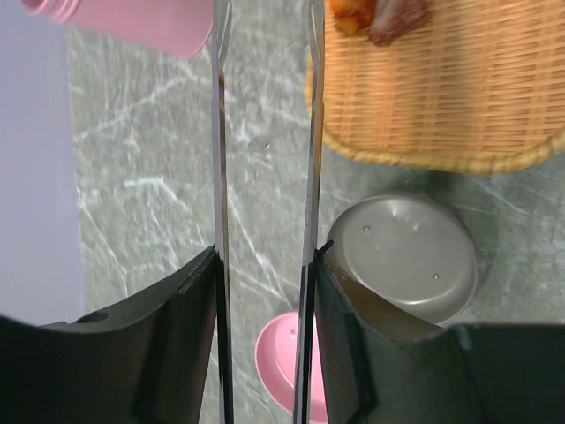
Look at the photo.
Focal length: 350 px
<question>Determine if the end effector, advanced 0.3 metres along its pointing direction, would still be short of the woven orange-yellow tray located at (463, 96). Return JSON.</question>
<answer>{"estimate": false}</answer>
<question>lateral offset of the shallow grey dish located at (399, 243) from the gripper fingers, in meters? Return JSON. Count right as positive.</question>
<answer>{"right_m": 0.102}</answer>
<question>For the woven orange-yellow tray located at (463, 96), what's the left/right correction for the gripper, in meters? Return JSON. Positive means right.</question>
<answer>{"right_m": 0.130}</answer>
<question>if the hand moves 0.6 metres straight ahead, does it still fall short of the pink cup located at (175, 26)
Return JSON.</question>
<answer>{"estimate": false}</answer>
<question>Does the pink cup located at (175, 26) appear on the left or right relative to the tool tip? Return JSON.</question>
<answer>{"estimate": "left"}</answer>
